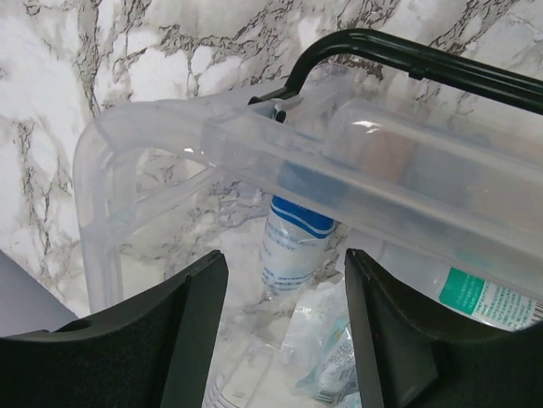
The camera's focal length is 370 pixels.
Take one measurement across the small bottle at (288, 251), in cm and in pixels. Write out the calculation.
True size: about 3.1 cm
Opposite edges: (263, 243), (319, 262)
Apparent size = sqrt((319 - 263)^2 + (262 - 243)^2) = 59 px
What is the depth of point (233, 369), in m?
0.300
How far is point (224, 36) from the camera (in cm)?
18.0
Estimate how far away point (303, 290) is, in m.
0.233
